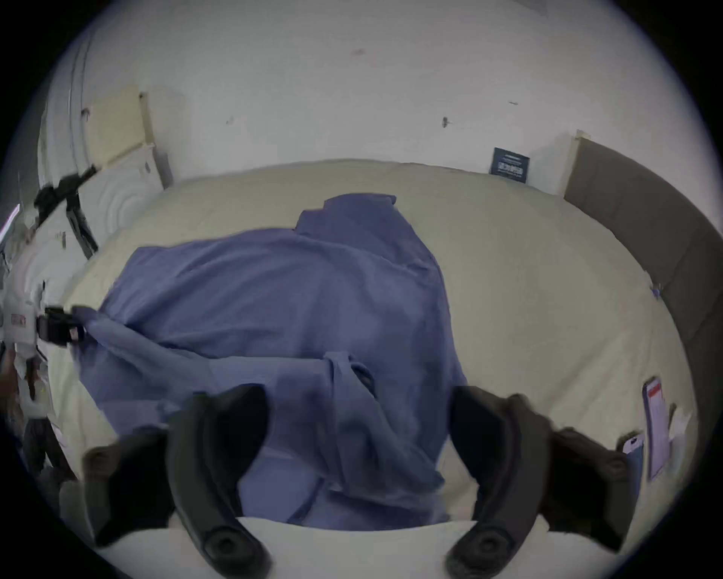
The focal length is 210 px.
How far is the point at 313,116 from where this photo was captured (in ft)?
2.222

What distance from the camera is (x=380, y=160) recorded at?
78.1cm

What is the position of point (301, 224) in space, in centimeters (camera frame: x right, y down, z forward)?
(-8.5, -9.3, 28.9)

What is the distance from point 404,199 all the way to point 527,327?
0.335m

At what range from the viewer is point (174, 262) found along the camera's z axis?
0.275 meters

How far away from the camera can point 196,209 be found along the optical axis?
466 millimetres

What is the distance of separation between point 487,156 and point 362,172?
1.811ft

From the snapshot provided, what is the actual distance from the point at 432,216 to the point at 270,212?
31.3 cm

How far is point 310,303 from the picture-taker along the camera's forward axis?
249mm

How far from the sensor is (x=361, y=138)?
727mm

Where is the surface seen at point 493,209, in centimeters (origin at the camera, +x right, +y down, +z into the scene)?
(29.5, -18.1, 39.9)

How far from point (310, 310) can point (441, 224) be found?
0.837ft

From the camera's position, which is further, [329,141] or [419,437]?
[329,141]

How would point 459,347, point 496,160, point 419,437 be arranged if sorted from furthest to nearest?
point 496,160 → point 459,347 → point 419,437

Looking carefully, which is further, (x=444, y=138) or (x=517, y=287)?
(x=444, y=138)

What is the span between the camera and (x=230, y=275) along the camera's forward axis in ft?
0.932

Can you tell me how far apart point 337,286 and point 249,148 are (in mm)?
992

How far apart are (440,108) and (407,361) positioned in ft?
2.903

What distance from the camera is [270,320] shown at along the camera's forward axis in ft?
0.767

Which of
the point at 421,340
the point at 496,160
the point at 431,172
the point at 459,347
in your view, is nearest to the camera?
the point at 459,347

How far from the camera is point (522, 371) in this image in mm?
155

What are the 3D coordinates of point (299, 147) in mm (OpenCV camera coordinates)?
(-268, -622, 776)

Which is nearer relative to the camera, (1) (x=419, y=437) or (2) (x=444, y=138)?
(1) (x=419, y=437)
